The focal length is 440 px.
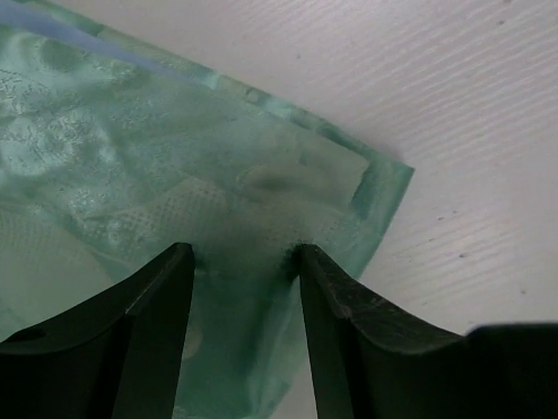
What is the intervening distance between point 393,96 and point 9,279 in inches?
6.32

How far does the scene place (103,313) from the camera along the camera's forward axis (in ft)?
0.28

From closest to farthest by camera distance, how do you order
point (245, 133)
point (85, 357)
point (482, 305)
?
point (85, 357) → point (245, 133) → point (482, 305)

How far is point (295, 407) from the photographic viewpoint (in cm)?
19.9

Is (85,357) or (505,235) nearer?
(85,357)

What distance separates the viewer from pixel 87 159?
15.3 centimetres

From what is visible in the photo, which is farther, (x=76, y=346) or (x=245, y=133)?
(x=245, y=133)

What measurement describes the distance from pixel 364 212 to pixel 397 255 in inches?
1.01

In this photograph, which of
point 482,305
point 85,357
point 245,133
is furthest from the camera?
point 482,305

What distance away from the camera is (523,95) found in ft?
0.48

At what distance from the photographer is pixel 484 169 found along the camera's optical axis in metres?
0.16

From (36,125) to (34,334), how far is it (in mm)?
103

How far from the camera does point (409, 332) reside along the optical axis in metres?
0.07

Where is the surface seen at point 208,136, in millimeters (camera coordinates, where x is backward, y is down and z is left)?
(-146, -24, 24)

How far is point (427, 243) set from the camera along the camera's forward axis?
16.8 centimetres

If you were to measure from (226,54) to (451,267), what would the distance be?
0.11m

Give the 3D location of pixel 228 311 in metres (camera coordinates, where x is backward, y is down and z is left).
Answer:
(-0.161, 0.037, 0.019)

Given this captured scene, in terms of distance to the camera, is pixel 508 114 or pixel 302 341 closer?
pixel 508 114

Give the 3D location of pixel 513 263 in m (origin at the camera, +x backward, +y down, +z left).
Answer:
(-0.166, 0.020, -0.087)

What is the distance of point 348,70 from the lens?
15.1 cm

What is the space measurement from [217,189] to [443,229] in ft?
0.28

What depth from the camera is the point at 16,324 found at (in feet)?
0.56
